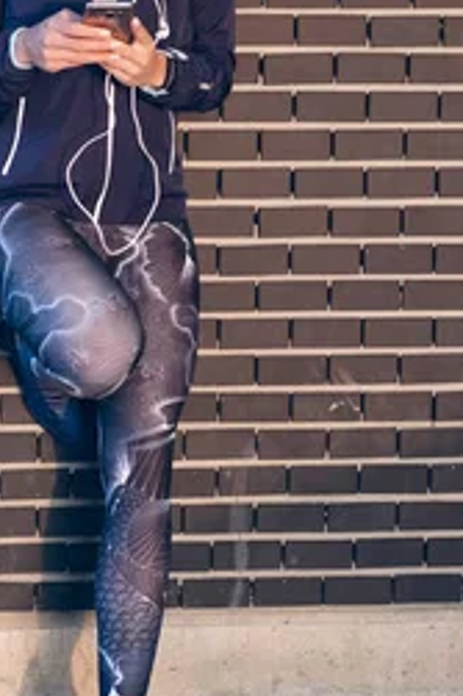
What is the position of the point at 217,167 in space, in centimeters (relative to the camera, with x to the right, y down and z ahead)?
(-3, -39, 572)

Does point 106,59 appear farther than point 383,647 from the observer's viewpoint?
No

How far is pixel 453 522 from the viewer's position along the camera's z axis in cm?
600

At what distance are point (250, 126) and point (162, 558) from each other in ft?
3.22

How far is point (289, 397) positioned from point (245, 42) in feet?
2.63

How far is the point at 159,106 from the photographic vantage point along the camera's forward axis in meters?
5.43

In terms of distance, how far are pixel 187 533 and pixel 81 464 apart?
288mm

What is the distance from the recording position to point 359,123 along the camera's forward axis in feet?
18.9

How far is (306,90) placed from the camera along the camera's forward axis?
18.7 ft

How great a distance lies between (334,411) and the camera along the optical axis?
5877mm

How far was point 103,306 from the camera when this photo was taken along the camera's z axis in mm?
5211

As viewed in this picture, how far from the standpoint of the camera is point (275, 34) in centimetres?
568

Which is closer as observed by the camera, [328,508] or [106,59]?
[106,59]

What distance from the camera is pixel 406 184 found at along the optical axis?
5.80 meters

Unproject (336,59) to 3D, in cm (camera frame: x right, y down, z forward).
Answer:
(23, -63, 571)

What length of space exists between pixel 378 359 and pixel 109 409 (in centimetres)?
74

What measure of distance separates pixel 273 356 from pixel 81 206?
655 millimetres

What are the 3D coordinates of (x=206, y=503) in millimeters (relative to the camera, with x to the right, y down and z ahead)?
(-56, 346, 5881)

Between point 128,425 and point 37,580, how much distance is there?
2.09 feet

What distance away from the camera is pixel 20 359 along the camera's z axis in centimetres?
555
